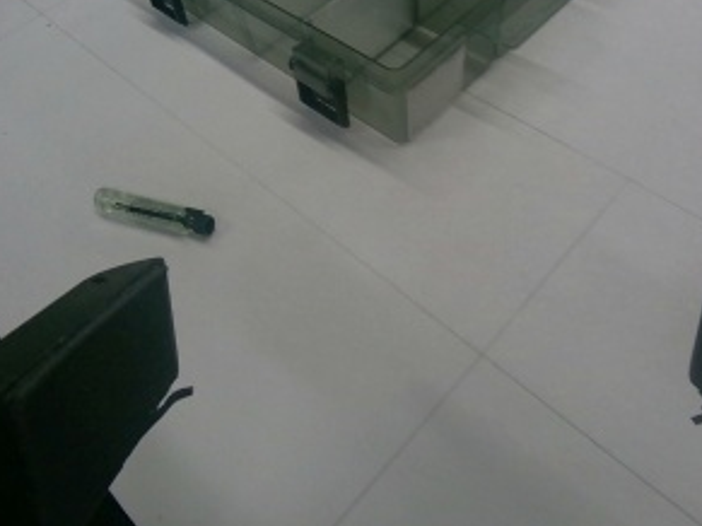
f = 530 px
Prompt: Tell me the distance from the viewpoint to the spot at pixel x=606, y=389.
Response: 16.0 centimeters

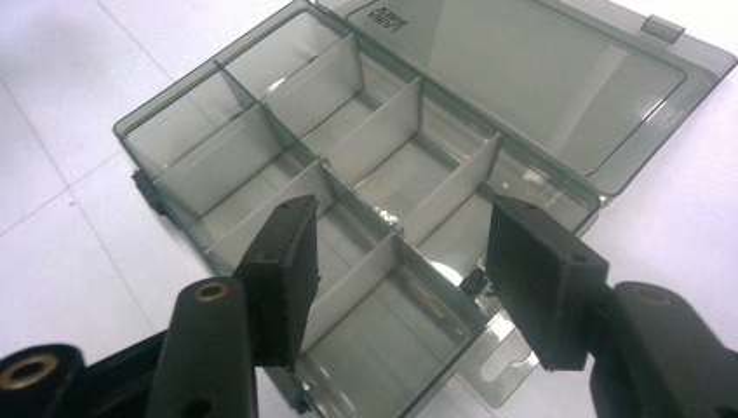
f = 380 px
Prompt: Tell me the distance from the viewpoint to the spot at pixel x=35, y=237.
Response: 22.0 centimeters

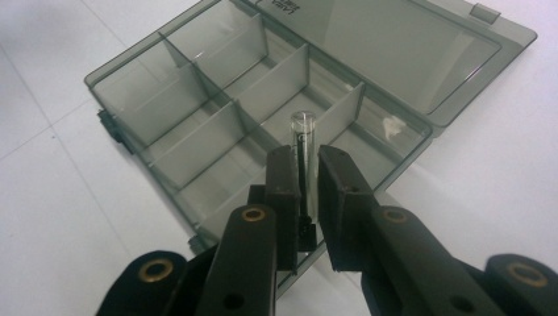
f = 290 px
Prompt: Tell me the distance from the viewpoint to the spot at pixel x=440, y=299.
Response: 4.7 centimeters

